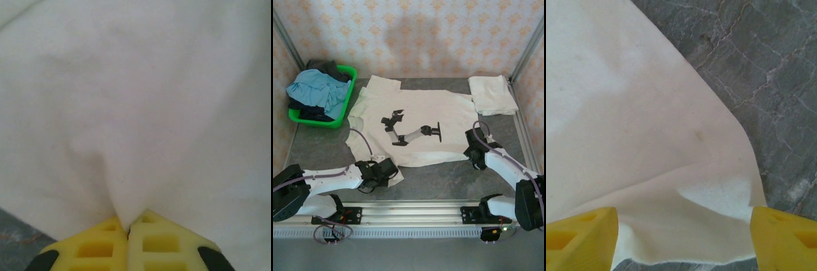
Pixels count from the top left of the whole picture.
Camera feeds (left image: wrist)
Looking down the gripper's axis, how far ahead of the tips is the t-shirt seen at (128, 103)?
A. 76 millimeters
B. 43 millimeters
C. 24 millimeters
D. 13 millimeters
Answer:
C
